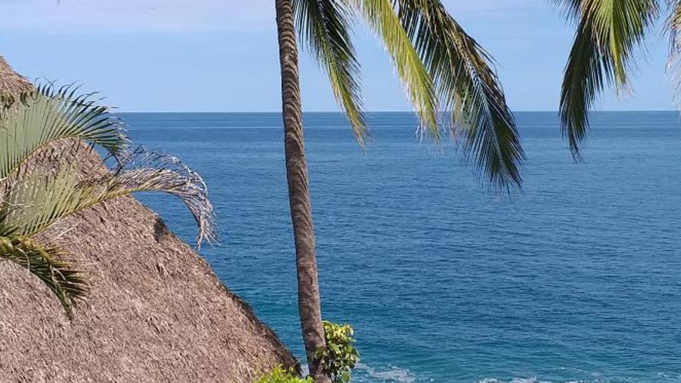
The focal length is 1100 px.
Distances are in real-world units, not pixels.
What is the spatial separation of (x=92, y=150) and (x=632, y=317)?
31110mm

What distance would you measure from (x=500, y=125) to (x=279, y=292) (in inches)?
1236

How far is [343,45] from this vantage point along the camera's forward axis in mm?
12037

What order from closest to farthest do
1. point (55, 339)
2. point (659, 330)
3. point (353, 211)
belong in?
point (55, 339), point (659, 330), point (353, 211)

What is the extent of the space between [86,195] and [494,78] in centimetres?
530

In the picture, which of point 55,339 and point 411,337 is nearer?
point 55,339

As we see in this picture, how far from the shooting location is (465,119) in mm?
10831

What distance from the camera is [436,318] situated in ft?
128

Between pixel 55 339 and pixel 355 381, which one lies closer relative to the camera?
pixel 55 339

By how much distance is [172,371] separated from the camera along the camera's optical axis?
34.0ft

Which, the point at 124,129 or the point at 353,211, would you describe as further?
the point at 353,211

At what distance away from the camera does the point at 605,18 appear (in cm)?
839

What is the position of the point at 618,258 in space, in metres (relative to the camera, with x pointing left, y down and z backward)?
(-13.04, 3.12, -52.37)

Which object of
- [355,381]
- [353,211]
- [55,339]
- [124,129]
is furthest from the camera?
[353,211]

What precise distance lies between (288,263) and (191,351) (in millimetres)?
37278

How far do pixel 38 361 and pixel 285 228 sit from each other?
50.2 m

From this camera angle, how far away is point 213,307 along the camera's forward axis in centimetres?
1123

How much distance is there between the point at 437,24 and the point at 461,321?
28.6 meters

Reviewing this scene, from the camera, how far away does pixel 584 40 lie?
9977 millimetres

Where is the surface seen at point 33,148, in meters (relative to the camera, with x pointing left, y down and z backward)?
(1.96, -0.28, -7.02)

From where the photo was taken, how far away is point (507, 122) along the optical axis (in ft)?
36.8

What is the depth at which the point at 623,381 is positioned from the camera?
31390mm

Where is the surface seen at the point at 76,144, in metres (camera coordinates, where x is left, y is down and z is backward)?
(2.66, -0.48, -11.07)
